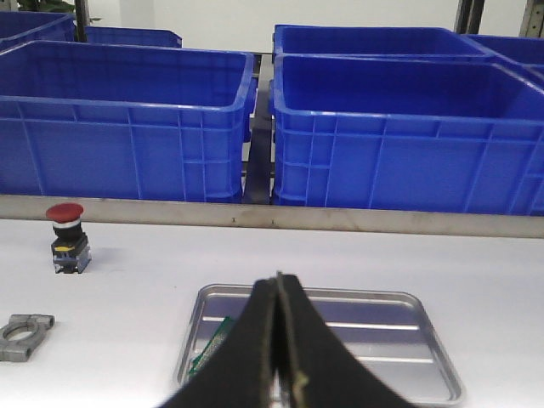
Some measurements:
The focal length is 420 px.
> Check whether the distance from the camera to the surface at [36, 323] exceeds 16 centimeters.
Yes.
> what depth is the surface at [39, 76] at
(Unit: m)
It's roughly 0.804 meters from the lens.
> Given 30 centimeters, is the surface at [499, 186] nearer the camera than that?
No.
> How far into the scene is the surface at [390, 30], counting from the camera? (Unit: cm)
107.7 centimeters.
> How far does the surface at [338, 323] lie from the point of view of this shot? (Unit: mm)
Around 424 millimeters.
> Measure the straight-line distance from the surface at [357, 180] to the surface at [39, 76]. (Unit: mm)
I get 636 millimeters.
